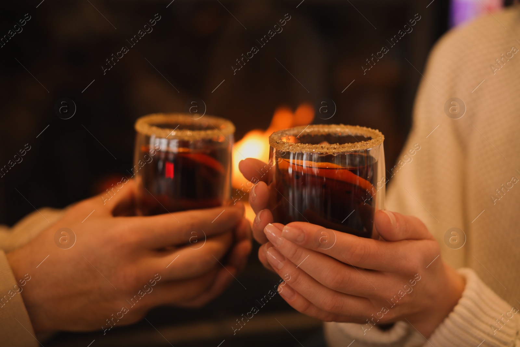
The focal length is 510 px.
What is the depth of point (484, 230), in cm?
50.6
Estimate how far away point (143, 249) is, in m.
0.407
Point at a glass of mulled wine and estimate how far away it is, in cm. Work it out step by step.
Location: (328, 177)
Opposite edges: (270, 161), (384, 193)
Span in the image = sqrt((384 - 270)^2 + (193 - 161)^2) = 118 px
True span: about 8.1 cm
Depth = focal length * true span / span in the image = 510 * 8.1 / 118 = 35.0 cm
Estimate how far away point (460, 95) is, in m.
0.548
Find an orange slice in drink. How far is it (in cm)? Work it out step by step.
Location: (328, 172)
Opposite edges: (280, 161), (375, 188)
Span in the image = sqrt((375 - 280)^2 + (188 - 161)^2) = 99 px
True span: about 6.6 cm
Depth = focal length * true span / span in the image = 510 * 6.6 / 99 = 34.0 cm
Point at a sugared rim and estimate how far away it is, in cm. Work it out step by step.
Location: (325, 130)
Opposite edges: (269, 140), (384, 137)
Span in the image = sqrt((384 - 269)^2 + (140 - 137)^2) = 115 px
True span: about 8.2 cm
Depth = focal length * true span / span in the image = 510 * 8.2 / 115 = 36.4 cm
